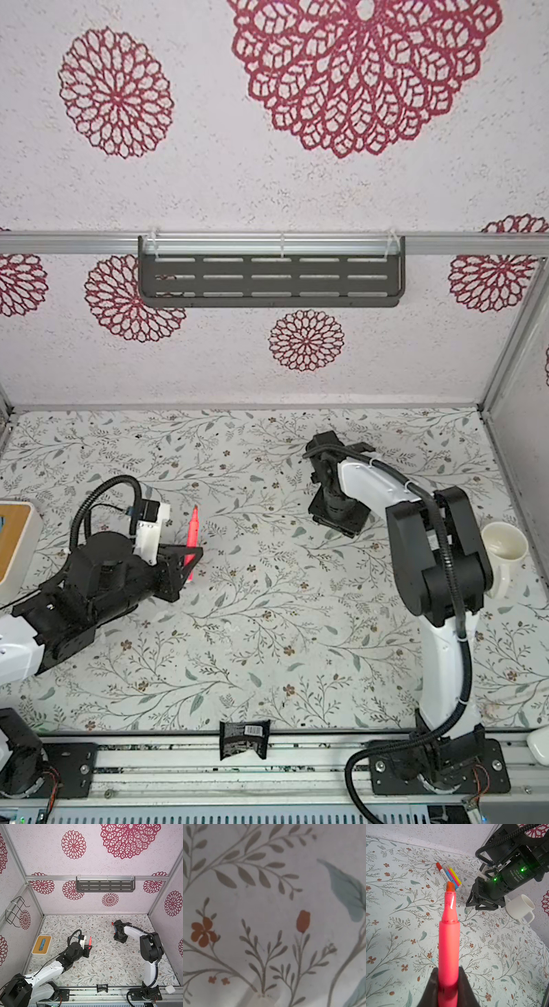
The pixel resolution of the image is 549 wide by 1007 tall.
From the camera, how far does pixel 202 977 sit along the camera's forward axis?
10.0cm

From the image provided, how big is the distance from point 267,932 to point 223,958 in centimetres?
2.5

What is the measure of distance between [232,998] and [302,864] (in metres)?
0.07

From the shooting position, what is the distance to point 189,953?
3.83 inches

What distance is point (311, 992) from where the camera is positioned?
10.7cm

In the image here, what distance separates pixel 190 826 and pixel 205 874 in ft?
0.06

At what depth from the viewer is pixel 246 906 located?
0.10 meters

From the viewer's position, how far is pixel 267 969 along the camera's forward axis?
4.05 inches

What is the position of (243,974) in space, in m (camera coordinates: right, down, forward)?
(-0.016, 0.028, 0.102)

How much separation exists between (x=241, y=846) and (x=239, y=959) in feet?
0.16

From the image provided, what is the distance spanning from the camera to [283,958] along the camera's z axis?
0.10m

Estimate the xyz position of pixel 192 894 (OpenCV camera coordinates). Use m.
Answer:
(-0.038, -0.009, 0.093)

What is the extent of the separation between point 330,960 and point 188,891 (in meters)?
0.07

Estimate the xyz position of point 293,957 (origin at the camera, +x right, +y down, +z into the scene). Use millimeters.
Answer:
(9, 20, 103)

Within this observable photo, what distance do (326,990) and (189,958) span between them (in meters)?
0.07

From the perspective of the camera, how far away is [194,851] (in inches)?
3.58

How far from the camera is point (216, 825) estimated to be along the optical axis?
90 mm

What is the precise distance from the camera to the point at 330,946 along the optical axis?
0.342 ft
